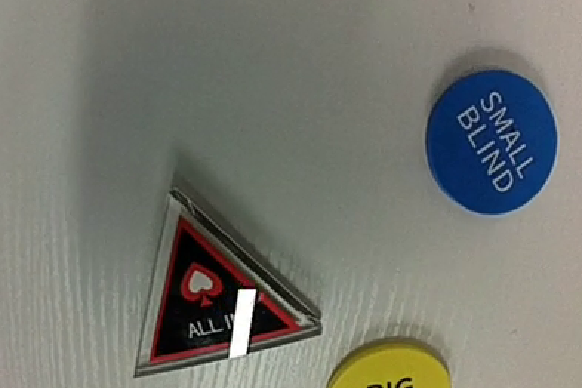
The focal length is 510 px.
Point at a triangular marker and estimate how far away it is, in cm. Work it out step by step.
Pixel: (205, 265)
Opposite edges: (153, 280), (314, 310)
Size in the image = sqrt((314 - 153)**2 + (310 - 280)**2) = 164 px
Actual size ~ 5.7 cm
Depth = focal length * actual size / size in the image = 510 * 5.7 / 164 = 17.7 cm
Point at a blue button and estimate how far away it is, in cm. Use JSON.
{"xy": [490, 126], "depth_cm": 16.1}
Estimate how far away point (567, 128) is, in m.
0.165
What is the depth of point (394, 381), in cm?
17.6
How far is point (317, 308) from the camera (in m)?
0.177
